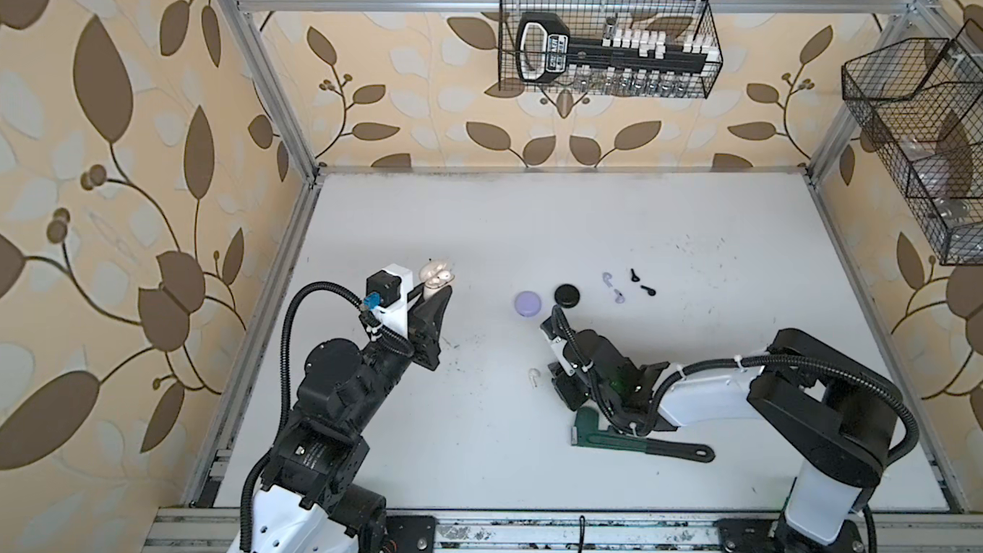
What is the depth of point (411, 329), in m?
0.631
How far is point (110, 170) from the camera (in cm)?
69.3
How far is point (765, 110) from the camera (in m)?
1.127
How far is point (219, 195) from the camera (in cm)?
91.7
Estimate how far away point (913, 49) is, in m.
0.939
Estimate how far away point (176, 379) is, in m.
0.821
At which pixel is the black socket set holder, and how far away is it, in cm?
(547, 50), 85.1 cm
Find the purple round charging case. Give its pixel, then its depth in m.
(526, 303), 0.995 m
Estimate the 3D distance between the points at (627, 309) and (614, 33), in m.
0.493
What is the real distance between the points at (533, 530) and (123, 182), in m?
0.745
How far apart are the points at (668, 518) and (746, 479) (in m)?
0.138
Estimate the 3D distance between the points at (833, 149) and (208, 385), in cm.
132.8
